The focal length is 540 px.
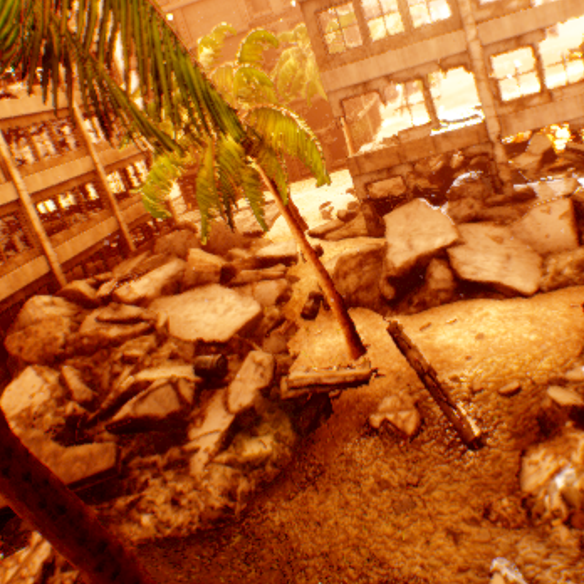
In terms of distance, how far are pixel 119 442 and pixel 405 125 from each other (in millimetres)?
52405

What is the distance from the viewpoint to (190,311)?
19174mm

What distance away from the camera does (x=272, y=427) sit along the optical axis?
13213 mm

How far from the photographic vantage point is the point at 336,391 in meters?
13.7

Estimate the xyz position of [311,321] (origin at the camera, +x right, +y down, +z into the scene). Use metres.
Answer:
(0.71, 0.84, 18.42)

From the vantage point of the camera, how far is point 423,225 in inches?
645

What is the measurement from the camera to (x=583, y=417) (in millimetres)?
9823

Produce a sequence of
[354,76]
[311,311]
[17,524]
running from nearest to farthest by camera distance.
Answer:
[17,524], [354,76], [311,311]

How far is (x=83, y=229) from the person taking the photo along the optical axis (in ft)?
79.1

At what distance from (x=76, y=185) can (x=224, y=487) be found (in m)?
16.7

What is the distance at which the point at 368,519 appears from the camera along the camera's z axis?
10.1 meters

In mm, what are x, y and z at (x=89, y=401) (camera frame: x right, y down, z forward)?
(-5312, 2737, 15672)

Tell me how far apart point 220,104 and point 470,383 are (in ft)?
28.8

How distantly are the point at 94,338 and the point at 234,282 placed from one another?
5.07m

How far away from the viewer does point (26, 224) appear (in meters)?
21.2

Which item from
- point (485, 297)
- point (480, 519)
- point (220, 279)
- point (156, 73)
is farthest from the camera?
point (220, 279)

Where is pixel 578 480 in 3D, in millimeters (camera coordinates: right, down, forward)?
(4351, 2775, 8406)

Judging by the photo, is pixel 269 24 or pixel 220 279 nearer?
pixel 220 279

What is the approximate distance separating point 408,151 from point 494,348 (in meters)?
7.76

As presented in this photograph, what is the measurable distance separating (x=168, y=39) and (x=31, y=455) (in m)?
3.55

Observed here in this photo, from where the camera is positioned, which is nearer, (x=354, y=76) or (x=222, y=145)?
(x=222, y=145)

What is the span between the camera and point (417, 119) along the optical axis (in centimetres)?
6075

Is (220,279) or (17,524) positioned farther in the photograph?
(220,279)
